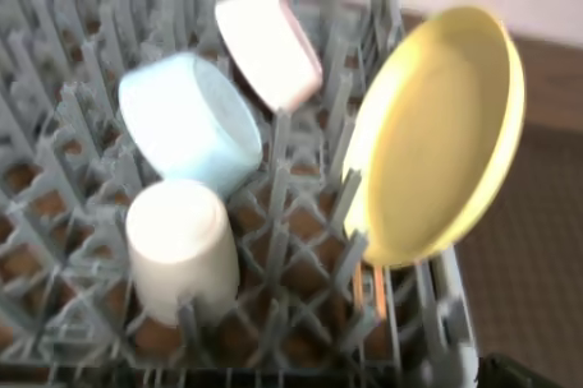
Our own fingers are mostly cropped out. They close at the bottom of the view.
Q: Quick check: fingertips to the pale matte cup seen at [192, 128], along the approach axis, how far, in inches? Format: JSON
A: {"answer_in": 8.1}
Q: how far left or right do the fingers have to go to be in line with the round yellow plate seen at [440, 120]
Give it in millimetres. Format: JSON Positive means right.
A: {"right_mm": 103}
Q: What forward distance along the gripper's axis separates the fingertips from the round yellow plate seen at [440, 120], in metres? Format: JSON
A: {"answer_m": 0.241}
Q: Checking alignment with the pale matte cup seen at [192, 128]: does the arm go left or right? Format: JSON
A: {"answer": "left"}
